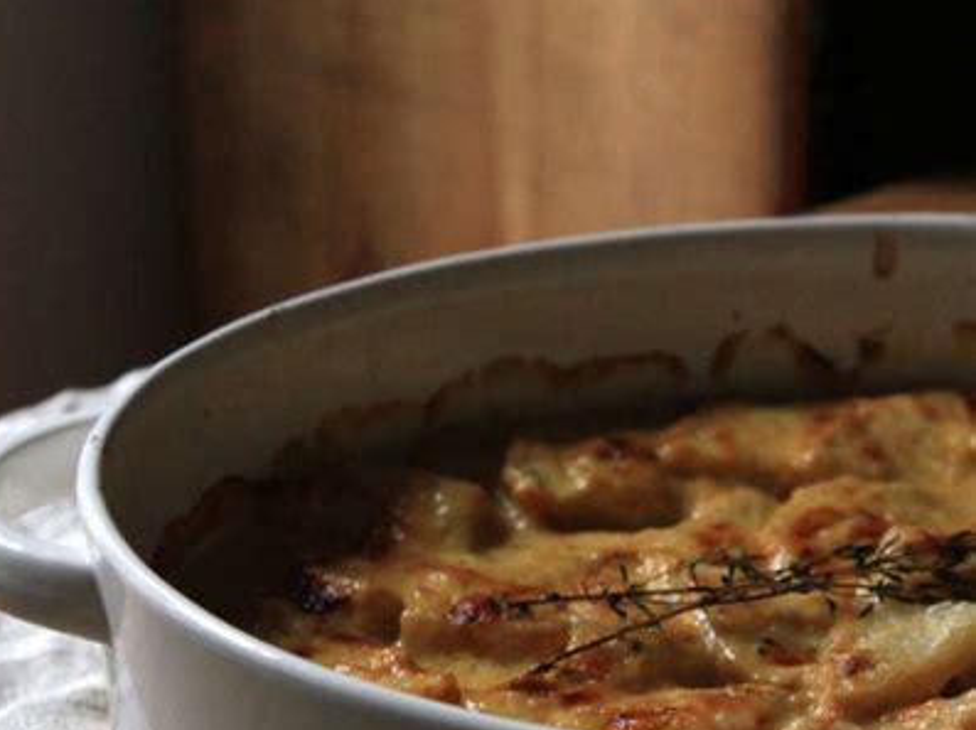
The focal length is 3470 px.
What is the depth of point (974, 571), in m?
0.887
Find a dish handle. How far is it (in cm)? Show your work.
Location: (18, 546)
Edges: (11, 433), (40, 623)
Apparent size = √((40 - 11)² + (623 - 433)²) = 192 px
True size ≈ 4.6 cm
Depth = focal length × true size / apparent size = 3470 × 4.6 / 192 = 83.1 cm
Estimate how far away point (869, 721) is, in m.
0.816
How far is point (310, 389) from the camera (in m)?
0.979
